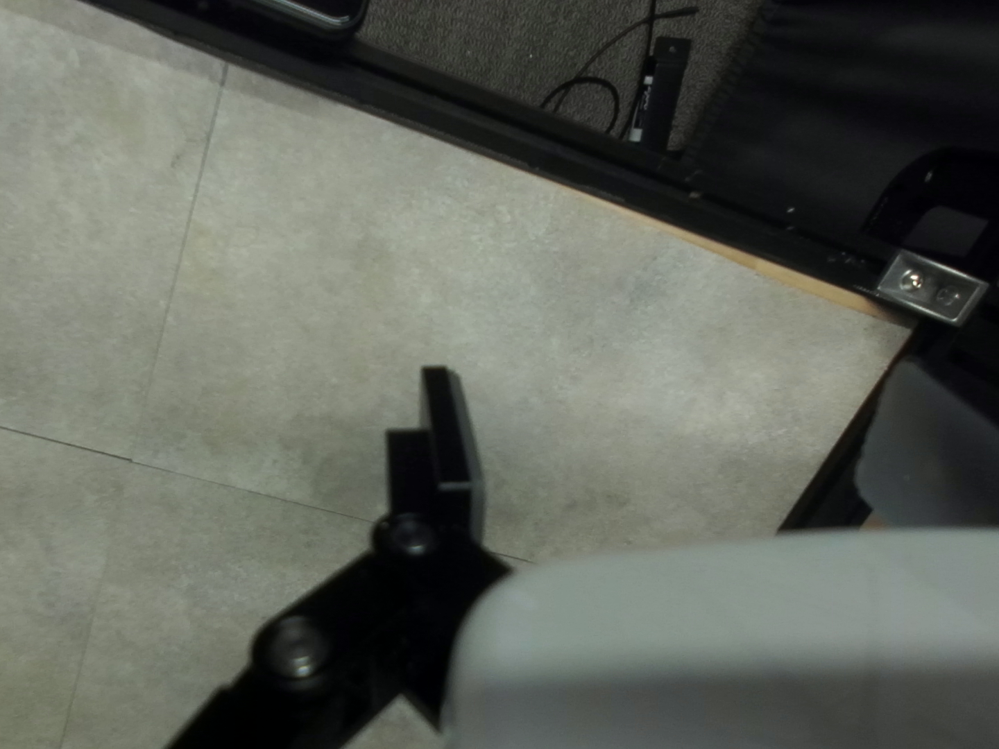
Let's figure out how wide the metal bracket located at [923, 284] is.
2.0 cm
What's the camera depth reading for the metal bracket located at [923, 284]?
30.4 cm
